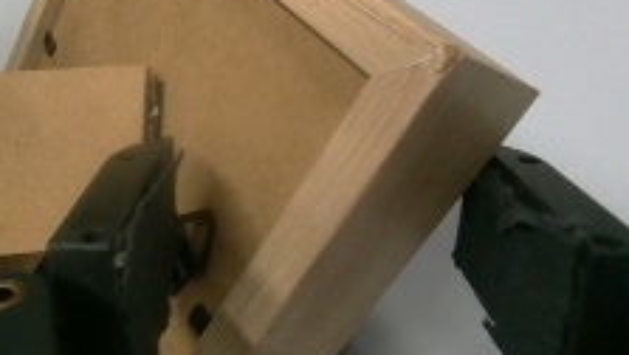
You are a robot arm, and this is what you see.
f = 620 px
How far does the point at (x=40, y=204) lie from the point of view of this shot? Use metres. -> 0.117m
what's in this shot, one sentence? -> A tilted wooden frame with a flat brown panel inside it, seen between two dark gripper jaws against a plain pale background.
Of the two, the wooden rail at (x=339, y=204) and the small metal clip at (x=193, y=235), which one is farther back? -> the small metal clip
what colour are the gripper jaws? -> The gripper jaws are black.
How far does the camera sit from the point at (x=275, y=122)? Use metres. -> 0.103m
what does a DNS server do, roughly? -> Translates domain names to IP addresses
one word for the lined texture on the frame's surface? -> Grain
